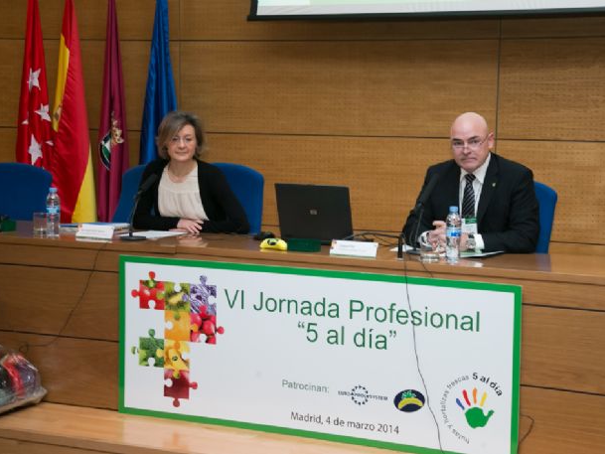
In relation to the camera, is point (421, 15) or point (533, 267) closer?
point (533, 267)

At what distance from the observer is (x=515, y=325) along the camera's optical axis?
252 centimetres

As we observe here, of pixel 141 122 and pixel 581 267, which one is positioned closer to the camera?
pixel 581 267

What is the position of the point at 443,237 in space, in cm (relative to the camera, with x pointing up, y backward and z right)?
(-4, -307, 53)

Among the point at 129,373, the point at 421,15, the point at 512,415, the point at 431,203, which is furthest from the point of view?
the point at 421,15

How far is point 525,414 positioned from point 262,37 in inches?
131

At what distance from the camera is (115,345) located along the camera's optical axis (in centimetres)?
304

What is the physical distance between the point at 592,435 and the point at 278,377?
39.9 inches

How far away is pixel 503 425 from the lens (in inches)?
100.0

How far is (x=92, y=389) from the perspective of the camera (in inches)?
121

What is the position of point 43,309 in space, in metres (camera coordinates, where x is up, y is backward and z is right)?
(-0.32, -3.15, -1.00)

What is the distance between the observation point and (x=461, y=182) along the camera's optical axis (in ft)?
11.6

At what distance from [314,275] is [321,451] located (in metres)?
0.57

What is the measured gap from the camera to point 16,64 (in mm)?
5628

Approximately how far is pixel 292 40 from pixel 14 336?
272 centimetres

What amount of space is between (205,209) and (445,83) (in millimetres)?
1759

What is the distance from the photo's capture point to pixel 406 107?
196 inches

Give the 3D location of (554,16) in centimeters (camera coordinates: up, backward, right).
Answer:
(114, -447, 137)

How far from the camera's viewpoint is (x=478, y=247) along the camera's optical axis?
305cm

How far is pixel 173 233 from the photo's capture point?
3.52 metres

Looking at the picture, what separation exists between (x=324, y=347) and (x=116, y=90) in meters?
3.09

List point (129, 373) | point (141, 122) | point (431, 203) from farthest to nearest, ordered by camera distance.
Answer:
point (141, 122) → point (431, 203) → point (129, 373)
